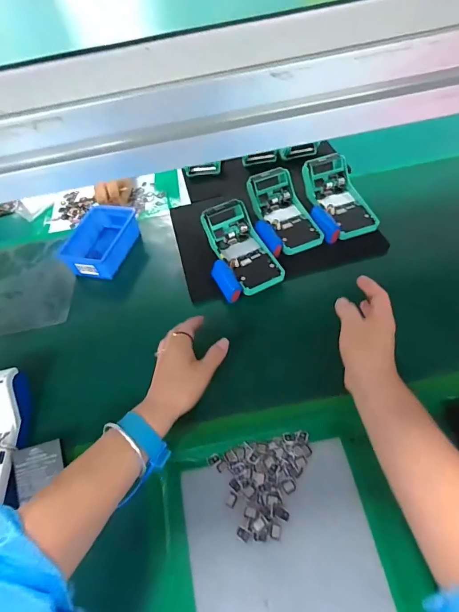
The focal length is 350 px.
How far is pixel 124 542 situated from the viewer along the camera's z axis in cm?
39.3

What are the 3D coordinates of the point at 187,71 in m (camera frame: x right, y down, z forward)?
(-0.019, -0.107, 0.159)

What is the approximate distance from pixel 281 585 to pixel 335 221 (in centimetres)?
50.6

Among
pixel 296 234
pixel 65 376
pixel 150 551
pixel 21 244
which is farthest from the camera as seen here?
pixel 21 244

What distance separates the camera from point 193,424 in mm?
445

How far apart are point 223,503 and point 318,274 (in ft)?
1.24

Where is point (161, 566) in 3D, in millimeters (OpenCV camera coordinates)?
(-74, 283, 379)

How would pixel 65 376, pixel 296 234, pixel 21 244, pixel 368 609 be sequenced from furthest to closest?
pixel 21 244 > pixel 296 234 > pixel 65 376 > pixel 368 609

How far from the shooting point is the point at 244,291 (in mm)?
541

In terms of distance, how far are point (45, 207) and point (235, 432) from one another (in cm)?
68.5

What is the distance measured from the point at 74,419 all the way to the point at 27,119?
0.46 metres

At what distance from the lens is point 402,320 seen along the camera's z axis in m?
0.57

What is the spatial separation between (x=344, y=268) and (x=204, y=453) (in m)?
0.38

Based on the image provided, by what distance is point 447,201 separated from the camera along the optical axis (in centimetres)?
66.0

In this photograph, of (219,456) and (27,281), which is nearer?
(219,456)

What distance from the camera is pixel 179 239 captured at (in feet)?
2.16

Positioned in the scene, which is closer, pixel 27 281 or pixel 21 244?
pixel 27 281

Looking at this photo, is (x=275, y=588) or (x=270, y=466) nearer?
(x=275, y=588)

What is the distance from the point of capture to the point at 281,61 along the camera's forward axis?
163 mm

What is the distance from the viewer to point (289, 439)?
1.425 ft

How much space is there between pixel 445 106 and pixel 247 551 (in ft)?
1.40

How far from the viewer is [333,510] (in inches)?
15.20

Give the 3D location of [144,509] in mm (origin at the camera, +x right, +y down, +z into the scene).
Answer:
(-99, 238, 406)
